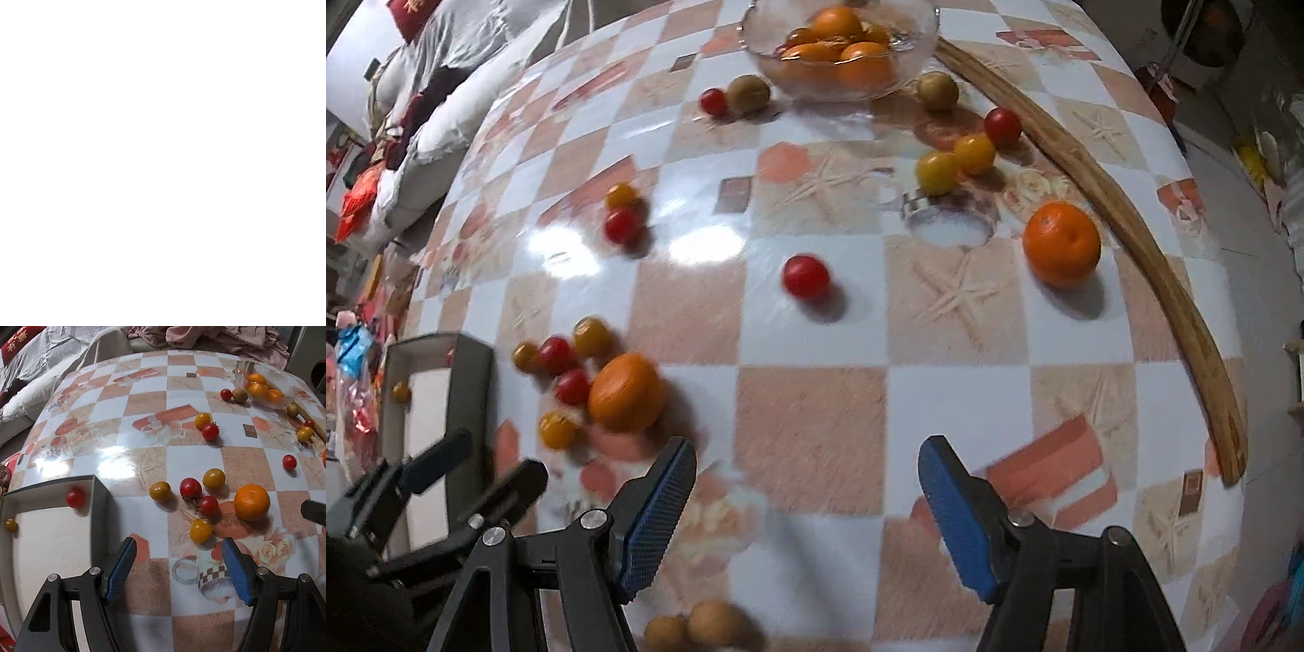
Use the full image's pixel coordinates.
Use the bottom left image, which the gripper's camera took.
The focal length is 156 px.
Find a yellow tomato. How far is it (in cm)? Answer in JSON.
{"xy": [200, 530], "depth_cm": 13.5}
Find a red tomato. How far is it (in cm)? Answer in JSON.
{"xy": [75, 497], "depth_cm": 14.2}
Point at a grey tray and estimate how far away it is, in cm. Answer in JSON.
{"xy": [99, 492], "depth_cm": 13.9}
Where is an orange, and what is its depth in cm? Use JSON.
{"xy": [252, 501], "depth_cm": 13.1}
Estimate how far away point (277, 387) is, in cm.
21.9
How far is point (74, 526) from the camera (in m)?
0.148
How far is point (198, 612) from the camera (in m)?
0.126
